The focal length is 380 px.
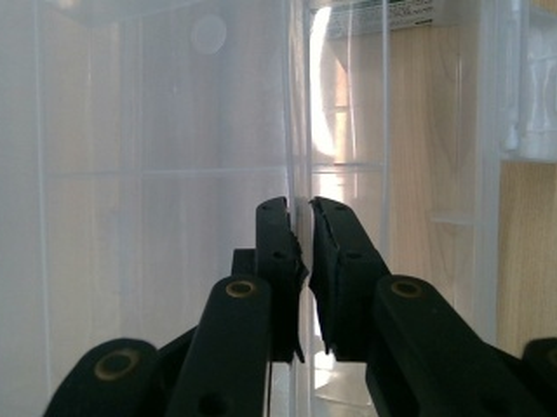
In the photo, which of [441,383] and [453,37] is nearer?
[441,383]

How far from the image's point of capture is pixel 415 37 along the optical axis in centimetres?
26.1

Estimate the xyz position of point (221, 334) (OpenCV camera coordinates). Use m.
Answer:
(-0.009, 0.020, 0.060)

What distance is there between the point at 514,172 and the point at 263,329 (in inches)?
9.46

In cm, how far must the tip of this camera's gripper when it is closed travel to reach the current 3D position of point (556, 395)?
7.2

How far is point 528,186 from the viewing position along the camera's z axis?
0.241 m

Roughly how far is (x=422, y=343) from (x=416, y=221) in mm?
221

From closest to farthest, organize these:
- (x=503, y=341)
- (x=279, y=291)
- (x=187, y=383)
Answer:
1. (x=187, y=383)
2. (x=279, y=291)
3. (x=503, y=341)

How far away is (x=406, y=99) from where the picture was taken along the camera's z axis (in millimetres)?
266

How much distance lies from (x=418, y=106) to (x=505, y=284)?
129 millimetres

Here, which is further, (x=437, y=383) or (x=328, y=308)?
(x=328, y=308)

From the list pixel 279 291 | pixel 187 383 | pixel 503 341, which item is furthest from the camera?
pixel 503 341

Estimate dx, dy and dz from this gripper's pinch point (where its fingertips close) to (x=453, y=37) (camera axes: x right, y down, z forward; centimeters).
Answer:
(11.0, -12.0, 13.8)

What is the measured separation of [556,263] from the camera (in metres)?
0.237

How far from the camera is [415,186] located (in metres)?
0.266

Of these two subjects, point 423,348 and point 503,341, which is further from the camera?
point 503,341

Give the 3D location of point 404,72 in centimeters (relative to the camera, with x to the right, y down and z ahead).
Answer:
(8.7, -9.5, 26.5)

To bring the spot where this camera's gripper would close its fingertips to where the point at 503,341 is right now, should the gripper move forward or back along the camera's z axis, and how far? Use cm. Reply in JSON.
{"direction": "forward", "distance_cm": 13.8}

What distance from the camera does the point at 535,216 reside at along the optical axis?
240 millimetres

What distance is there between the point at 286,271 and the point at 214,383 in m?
0.032

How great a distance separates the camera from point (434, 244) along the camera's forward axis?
0.264m

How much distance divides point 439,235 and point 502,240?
3.7cm

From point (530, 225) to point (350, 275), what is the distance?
217 mm

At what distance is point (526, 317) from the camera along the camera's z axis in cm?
24.5

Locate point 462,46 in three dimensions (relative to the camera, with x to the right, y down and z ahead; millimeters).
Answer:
(119, -106, 250)

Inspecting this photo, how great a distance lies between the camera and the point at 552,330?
240 mm
